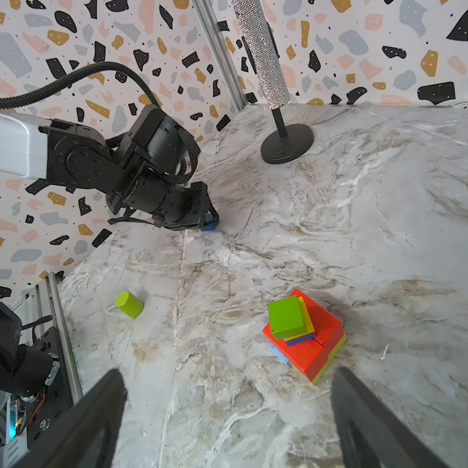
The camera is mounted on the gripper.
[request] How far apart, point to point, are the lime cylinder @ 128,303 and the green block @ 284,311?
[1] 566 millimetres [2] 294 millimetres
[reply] [2] 294 millimetres
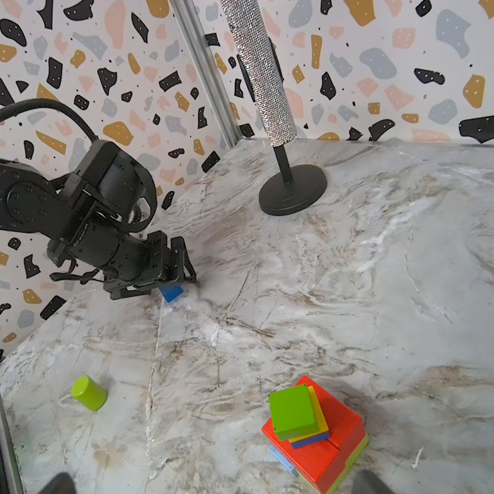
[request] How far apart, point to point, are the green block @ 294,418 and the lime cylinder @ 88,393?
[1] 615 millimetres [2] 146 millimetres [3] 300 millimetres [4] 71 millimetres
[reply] [3] 300 millimetres
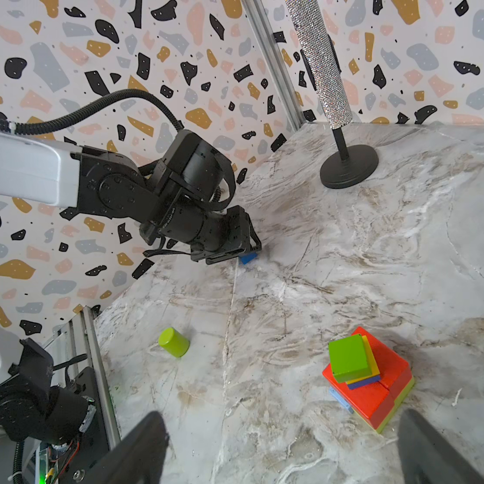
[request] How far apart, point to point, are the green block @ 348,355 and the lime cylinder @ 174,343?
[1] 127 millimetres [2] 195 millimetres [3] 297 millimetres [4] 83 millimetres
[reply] [3] 297 millimetres
